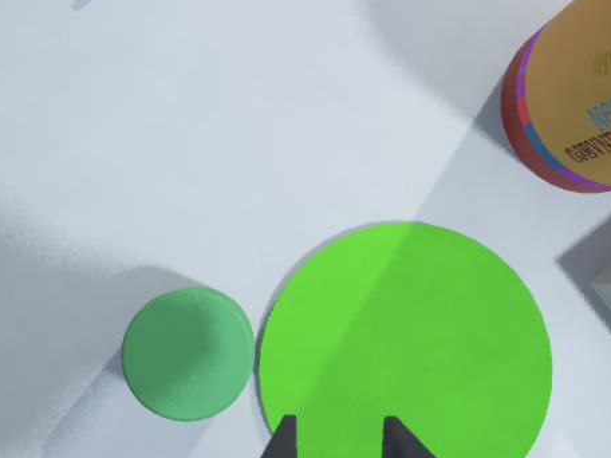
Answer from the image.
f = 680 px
the cylinder @ (x=188, y=354) distance from viewpoint	0.197 meters
the coaster @ (x=408, y=358) distance from viewpoint	0.229 meters
the spot at (x=554, y=344) distance from viewpoint	0.237 meters
the spot at (x=196, y=338) distance from viewpoint	0.198 meters
the spot at (x=125, y=197) distance from viewpoint	0.230 meters
the spot at (x=391, y=297) distance from viewpoint	0.230 meters
